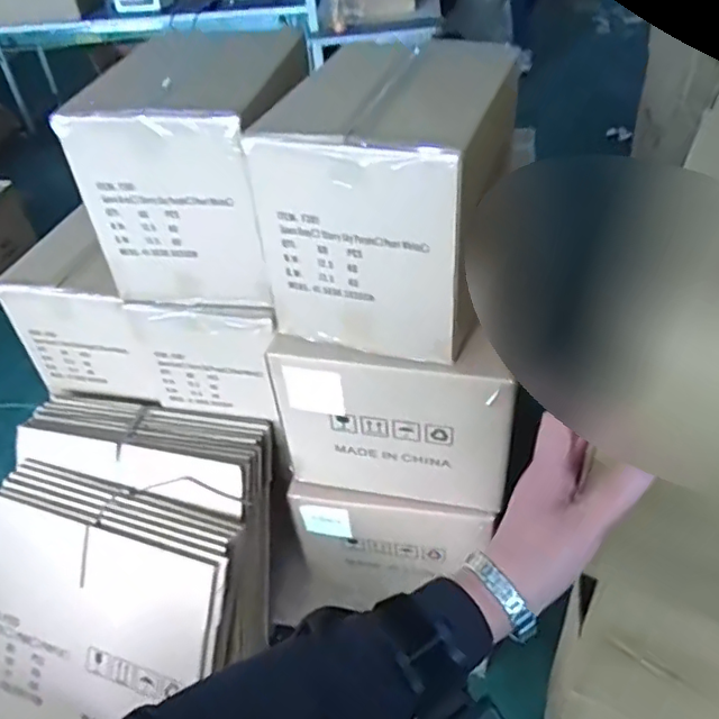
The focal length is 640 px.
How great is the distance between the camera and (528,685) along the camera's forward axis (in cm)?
138.2

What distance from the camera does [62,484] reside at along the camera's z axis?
1306mm

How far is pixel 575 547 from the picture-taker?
1.295ft

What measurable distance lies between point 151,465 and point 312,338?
1.639 ft

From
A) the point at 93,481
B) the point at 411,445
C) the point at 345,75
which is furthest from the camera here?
the point at 93,481

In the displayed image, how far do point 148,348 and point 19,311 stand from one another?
0.302 metres

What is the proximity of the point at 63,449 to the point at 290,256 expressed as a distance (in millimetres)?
701

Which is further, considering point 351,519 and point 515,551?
point 351,519

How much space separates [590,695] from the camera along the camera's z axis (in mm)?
674

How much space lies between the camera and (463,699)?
378 mm

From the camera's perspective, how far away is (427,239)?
90.4 cm

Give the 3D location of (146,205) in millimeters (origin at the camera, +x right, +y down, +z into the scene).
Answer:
(-361, -262, 1082)

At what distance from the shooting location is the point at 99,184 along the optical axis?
106.7 centimetres

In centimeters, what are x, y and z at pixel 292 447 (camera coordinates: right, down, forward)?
(-13.7, 18.1, 131.1)

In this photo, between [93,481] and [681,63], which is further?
[681,63]

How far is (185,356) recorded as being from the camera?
1.311m

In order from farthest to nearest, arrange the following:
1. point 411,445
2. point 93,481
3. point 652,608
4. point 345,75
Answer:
point 93,481
point 411,445
point 345,75
point 652,608

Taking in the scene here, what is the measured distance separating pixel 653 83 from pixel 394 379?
1561 mm

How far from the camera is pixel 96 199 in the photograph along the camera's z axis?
3.546ft

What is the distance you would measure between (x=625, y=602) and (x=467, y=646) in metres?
0.253

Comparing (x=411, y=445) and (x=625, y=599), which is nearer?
(x=625, y=599)

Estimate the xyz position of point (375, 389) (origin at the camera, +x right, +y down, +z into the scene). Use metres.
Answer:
(0.028, 0.051, 1.100)

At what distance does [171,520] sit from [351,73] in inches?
35.19
